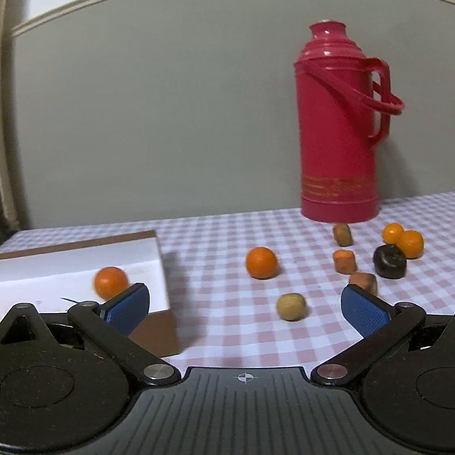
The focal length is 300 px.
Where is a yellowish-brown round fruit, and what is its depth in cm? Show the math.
Position in the image: (290, 304)
Endpoints: (276, 307), (307, 307)
Apparent size = 307 − 276 = 31 px
True size ≈ 2.8 cm
Depth = focal length × true size ÷ apparent size = 300 × 2.8 ÷ 31 = 27.1 cm
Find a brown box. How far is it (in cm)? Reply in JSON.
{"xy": [33, 285], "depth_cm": 32.9}
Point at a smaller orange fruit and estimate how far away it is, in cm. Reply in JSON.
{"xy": [411, 240], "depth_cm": 33.7}
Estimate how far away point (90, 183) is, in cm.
62.7
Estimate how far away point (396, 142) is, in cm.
61.8
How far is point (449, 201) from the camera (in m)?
0.565
